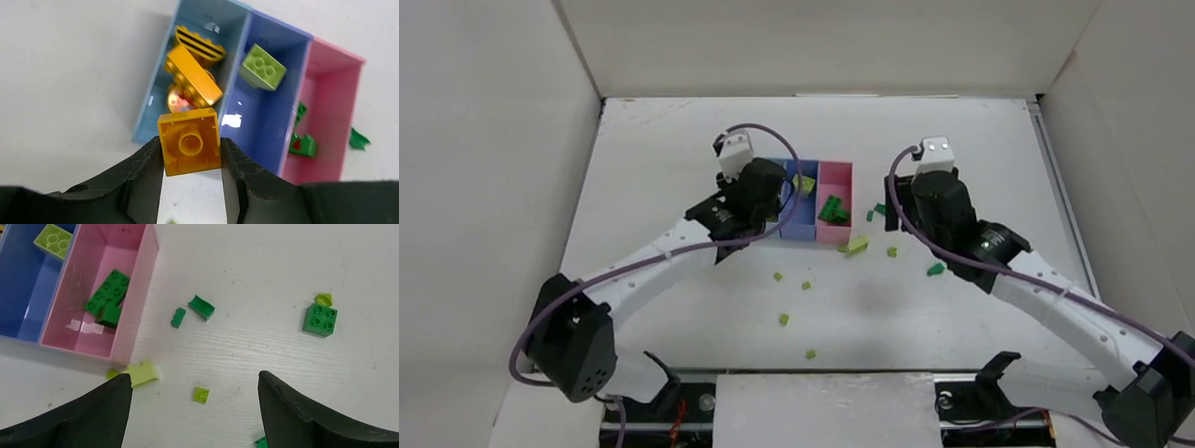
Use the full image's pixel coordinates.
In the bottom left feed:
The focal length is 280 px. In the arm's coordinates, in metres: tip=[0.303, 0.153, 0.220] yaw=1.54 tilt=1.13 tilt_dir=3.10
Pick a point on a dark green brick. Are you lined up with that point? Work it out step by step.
Dark green brick: at (321, 319)
Where the gripper would land, going straight down: (199, 399)
Offset right in the picture ≈ 0.146 m
Offset up in the picture ≈ 0.093 m
Picture right, in the arm's axes = (cos(yaw), sin(yaw)) = (cos(1.54), sin(1.54)) = (0.031, 1.000)
Picture up, in the arm's axes = (-sin(yaw), cos(yaw)) = (-1.000, 0.031)
Move = offset right × picture right + offset up × picture up = 0.146 × (0.031, 1.000) + 0.093 × (-1.000, 0.031) = (-0.088, 0.149) m
Goal = tip + move = (0.303, 0.153) + (-0.088, 0.149) = (0.215, 0.302) m
Distance to move = √((-0.088)² + 0.149²) = 0.173 m
Lined up (within 0.02 m)? 0.173 ≥ 0.02, so no
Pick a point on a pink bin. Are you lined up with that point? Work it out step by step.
Pink bin: at (135, 283)
Where the gripper would land, going straight down: (199, 399)
Offset right in the picture ≈ -0.067 m
Offset up in the picture ≈ 0.120 m
Picture right, in the arm's axes = (cos(yaw), sin(yaw)) = (cos(1.54), sin(1.54)) = (0.031, 1.000)
Picture up, in the arm's axes = (-sin(yaw), cos(yaw)) = (-1.000, 0.031)
Move = offset right × picture right + offset up × picture up = -0.067 × (0.031, 1.000) + 0.120 × (-1.000, 0.031) = (-0.122, -0.063) m
Goal = tip + move = (0.303, 0.153) + (-0.122, -0.063) = (0.181, 0.090) m
Distance to move = √((-0.122)² + (-0.063)²) = 0.137 m
Lined up (within 0.02 m)? 0.137 ≥ 0.02, so no
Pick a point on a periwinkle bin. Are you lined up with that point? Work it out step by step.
Periwinkle bin: at (28, 283)
Where the gripper would land, going straight down: (199, 399)
Offset right in the picture ≈ -0.211 m
Offset up in the picture ≈ 0.143 m
Picture right, in the arm's axes = (cos(yaw), sin(yaw)) = (cos(1.54), sin(1.54)) = (0.031, 1.000)
Picture up, in the arm's axes = (-sin(yaw), cos(yaw)) = (-1.000, 0.031)
Move = offset right × picture right + offset up × picture up = -0.211 × (0.031, 1.000) + 0.143 × (-1.000, 0.031) = (-0.150, -0.207) m
Goal = tip + move = (0.303, 0.153) + (-0.150, -0.207) = (0.153, -0.054) m
Distance to move = √((-0.150)² + (-0.207)²) = 0.256 m
Lined up (within 0.02 m)? 0.256 ≥ 0.02, so no
